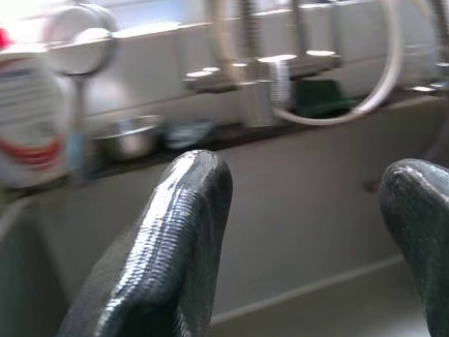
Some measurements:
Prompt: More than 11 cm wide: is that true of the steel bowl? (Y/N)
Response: N

